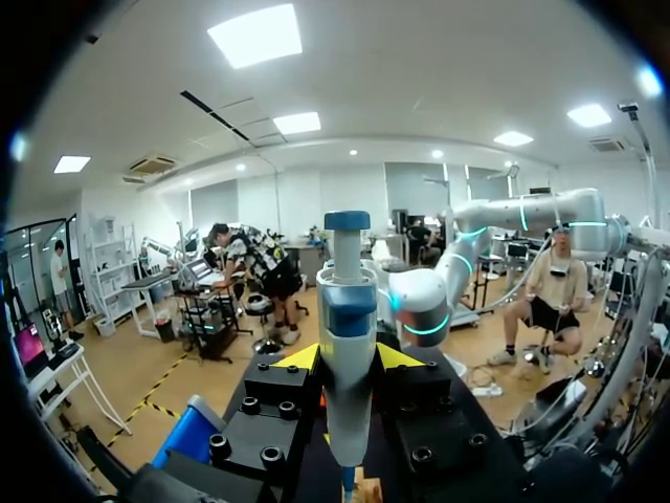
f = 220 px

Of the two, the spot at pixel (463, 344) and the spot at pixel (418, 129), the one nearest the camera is the spot at pixel (463, 344).
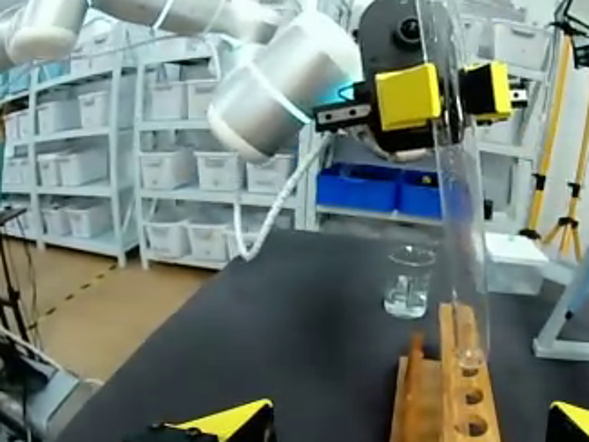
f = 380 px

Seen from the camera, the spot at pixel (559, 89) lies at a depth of 143 cm.
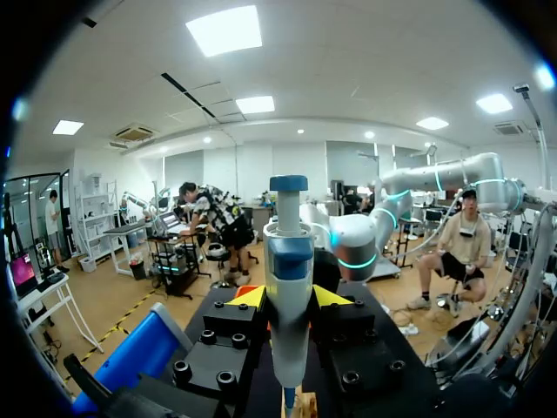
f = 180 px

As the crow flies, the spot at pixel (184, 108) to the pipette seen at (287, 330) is 338 cm.
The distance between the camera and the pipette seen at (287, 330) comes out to 9 cm.
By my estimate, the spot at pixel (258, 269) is 265 cm from the camera.
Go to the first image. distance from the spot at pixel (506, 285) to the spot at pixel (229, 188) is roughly 649 cm
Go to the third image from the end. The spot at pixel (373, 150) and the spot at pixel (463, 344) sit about 374 cm from each other.
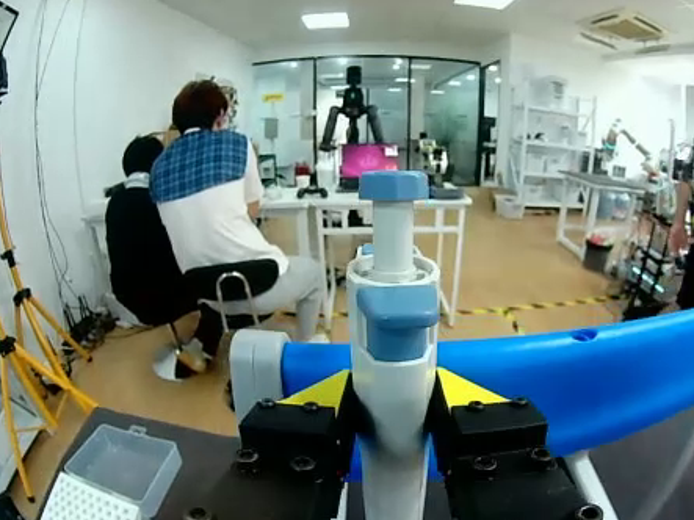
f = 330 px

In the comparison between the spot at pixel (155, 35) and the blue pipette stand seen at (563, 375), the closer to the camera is the blue pipette stand seen at (563, 375).
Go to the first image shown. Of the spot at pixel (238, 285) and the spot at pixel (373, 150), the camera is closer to the spot at pixel (238, 285).
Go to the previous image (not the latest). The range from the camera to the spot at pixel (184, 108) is 234 cm.
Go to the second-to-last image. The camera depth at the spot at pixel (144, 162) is 426 cm.
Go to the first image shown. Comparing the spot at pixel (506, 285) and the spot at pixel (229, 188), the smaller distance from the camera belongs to the spot at pixel (506, 285).
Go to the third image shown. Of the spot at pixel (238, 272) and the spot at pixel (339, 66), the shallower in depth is the spot at pixel (339, 66).
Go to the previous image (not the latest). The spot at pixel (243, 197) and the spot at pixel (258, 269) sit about 305 cm from each other.
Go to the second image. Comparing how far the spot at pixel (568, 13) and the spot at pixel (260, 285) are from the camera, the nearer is the spot at pixel (260, 285).
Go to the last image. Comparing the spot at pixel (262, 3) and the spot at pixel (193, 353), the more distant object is the spot at pixel (262, 3).
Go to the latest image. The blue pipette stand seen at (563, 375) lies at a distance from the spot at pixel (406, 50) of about 575 cm.
